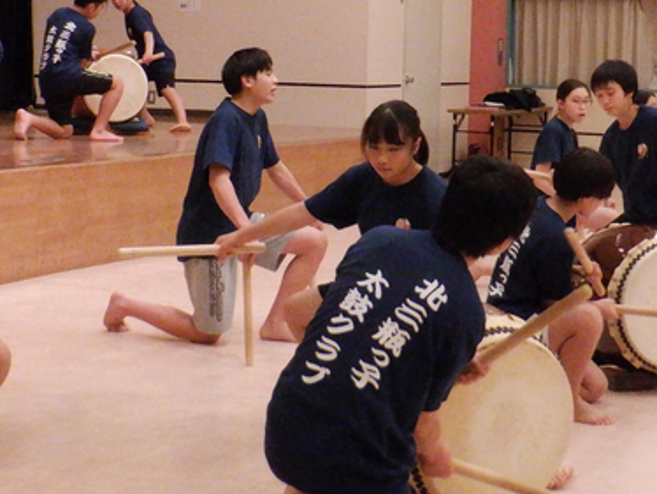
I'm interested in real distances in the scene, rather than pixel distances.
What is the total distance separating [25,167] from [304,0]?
4.39 metres

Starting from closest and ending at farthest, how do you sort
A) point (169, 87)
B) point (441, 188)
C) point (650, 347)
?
point (441, 188) < point (650, 347) < point (169, 87)

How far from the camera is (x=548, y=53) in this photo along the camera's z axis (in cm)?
1287

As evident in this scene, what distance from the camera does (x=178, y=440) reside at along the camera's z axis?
175 inches

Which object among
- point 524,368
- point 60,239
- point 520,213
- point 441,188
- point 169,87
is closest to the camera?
point 520,213

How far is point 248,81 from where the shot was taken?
5.52 meters

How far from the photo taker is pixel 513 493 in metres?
3.57

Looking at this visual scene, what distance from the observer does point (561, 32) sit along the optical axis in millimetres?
12816

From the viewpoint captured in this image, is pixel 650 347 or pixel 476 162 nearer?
pixel 476 162

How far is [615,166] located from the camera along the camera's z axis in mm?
5786

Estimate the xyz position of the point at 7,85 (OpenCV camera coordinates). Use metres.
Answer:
(-2.58, -1.30, 11.57)

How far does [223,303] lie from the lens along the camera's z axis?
569 cm

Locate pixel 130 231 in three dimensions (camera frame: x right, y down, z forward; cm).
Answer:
(-110, -9, 800)

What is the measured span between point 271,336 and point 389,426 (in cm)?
309

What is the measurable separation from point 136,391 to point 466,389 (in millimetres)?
1910

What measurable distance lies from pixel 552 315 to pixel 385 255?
0.45 m

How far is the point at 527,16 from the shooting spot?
12958 millimetres

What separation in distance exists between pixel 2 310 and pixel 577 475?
10.3 feet

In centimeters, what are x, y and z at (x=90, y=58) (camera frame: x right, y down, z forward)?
(-154, -121, 924)

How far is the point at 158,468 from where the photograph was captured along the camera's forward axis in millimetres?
4155

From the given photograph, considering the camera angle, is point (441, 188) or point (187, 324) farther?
point (187, 324)

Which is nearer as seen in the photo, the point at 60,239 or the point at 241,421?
the point at 241,421

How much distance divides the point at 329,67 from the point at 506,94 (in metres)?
1.99
